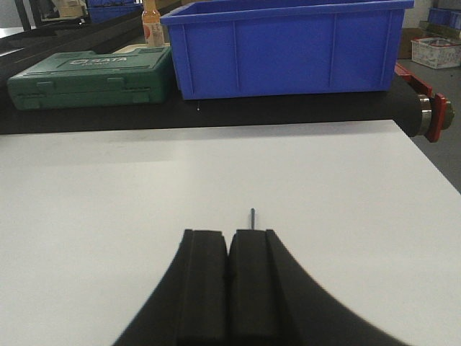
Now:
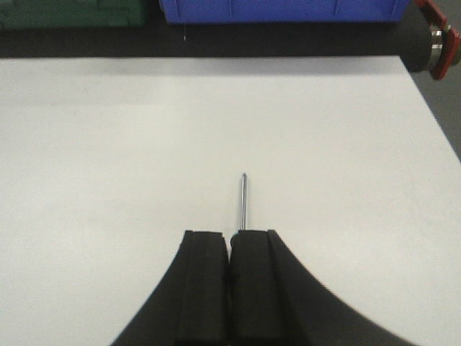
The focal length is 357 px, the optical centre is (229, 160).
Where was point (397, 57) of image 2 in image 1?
[392, 121]
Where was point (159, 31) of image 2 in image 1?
[176, 107]
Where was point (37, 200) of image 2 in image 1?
[54, 236]
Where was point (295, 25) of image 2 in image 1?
[296, 98]
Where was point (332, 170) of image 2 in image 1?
[338, 205]
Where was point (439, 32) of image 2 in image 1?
[426, 99]
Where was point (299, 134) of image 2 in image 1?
[304, 178]
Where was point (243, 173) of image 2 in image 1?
[252, 208]
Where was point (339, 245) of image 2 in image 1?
[350, 266]
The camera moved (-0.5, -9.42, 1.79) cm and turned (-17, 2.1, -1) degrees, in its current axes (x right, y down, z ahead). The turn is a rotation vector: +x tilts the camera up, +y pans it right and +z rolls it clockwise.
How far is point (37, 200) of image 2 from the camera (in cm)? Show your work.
Match in image 1: (54, 236)
Lens distortion: small
With the camera's turn undone = (54, 236) rotated by (17, -2.1, 1) degrees = (40, 126)
Shift in y = 126 − 200 = -74 px
Pixels from centre = 126 − 160 = -34 px
Depth = (focal length × move down − pixels from centre × move ahead) / shift = (357 × (-9.42) − (-34) × 1.79) / (-74) = (-3362.94 − (-60.86)) / (-74) = -3302.08 / (-74) = 44.6 cm
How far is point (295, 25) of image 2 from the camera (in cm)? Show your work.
Match in image 1: (296, 98)
Lens distortion: small
With the camera's turn undone = (296, 98) rotated by (17, -2.1, 1) degrees = (291, -19)
Shift in y = -19 − 25 = -44 px
Pixels from centre = -19 − 160 = -179 px
Depth = (focal length × move down − pixels from centre × move ahead) / shift = (357 × (-9.42) − (-179) × 1.79) / (-44) = (-3362.94 − (-320.41)) / (-44) = -3042.53 / (-44) = 69.1 cm
